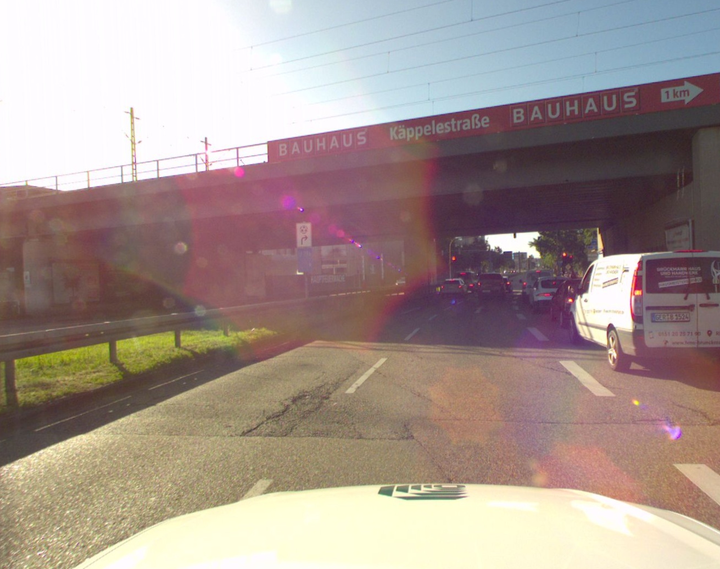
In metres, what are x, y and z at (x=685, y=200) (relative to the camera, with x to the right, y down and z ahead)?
(12.33, -3.13, 18.94)

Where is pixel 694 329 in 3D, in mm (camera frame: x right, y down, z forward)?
(4755, 625, 7113)

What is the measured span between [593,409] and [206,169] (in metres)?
23.8

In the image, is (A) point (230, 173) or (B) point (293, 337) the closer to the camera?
(B) point (293, 337)

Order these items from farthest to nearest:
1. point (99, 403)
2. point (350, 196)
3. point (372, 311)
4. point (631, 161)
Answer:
point (350, 196), point (372, 311), point (631, 161), point (99, 403)

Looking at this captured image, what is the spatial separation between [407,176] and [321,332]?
11.4 metres

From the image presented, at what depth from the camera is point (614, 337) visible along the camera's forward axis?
27.0ft

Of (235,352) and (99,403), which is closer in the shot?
(99,403)

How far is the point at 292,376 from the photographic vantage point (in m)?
7.98

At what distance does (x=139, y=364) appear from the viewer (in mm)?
8358

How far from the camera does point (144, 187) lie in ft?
91.1

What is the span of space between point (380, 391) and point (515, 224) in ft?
120

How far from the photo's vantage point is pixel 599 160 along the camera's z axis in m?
20.0

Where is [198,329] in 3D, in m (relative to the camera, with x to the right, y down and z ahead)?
(-4.14, 1.16, 14.38)

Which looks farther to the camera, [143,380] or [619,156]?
[619,156]

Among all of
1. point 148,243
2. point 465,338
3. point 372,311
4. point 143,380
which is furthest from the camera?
point 148,243

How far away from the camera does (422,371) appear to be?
8164 mm

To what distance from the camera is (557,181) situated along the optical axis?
68.0 ft

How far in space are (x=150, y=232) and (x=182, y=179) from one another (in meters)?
11.9

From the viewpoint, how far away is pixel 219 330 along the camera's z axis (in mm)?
13861

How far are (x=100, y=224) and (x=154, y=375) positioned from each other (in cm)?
2685

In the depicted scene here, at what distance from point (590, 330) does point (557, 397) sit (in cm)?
432

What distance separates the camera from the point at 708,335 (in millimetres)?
7088
